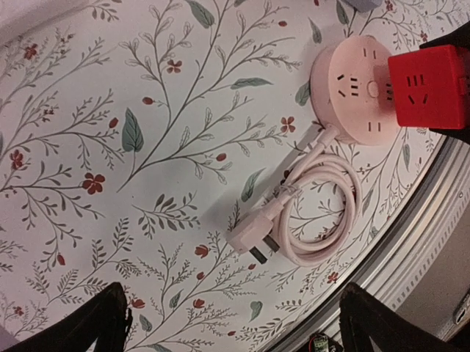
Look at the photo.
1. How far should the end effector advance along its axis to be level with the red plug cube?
8.6cm
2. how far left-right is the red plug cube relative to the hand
Right: 13.9cm
